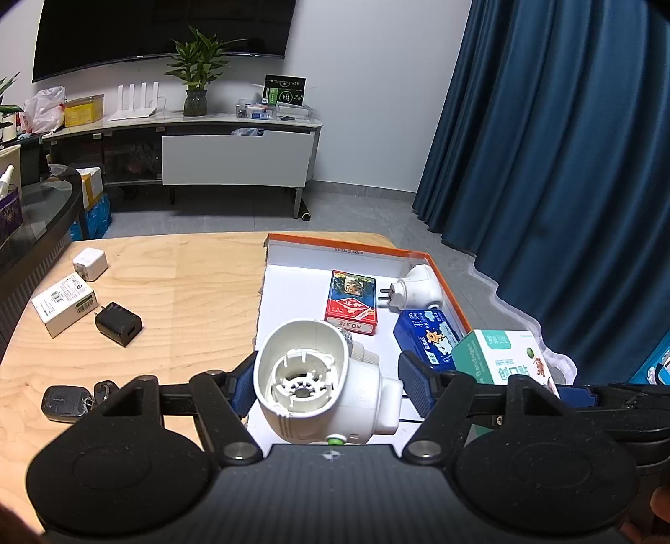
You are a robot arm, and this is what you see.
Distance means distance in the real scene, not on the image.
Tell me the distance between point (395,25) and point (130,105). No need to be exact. approx. 1388 mm
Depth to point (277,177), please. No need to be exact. approx. 1208 mm
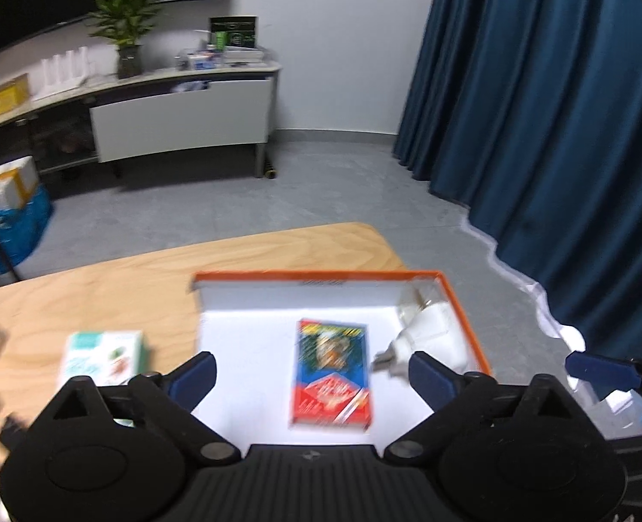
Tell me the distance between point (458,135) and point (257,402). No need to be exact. approx. 1288 mm
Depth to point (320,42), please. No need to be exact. approx. 1208 mm
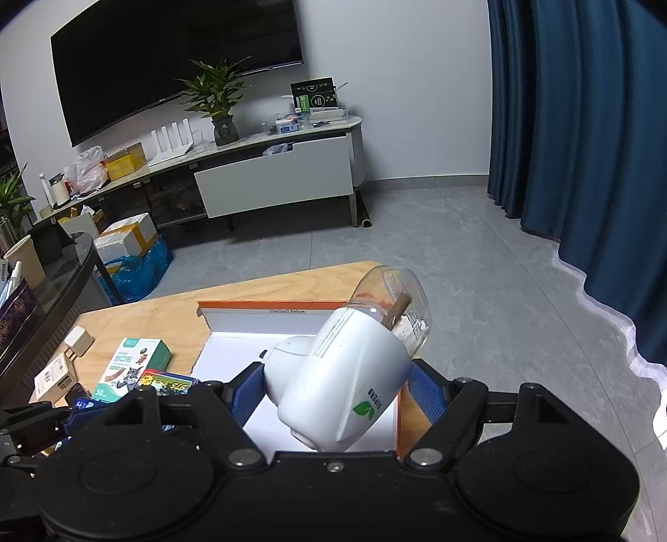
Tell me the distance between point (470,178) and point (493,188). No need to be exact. approx. 193 mm
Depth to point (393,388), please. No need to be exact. approx. 118 mm
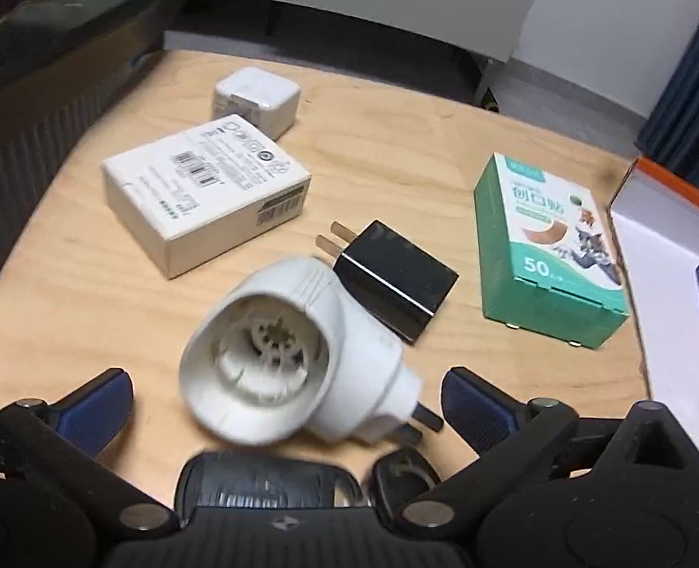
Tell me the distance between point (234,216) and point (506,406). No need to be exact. approx. 130 mm
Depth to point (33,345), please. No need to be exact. approx. 151 mm
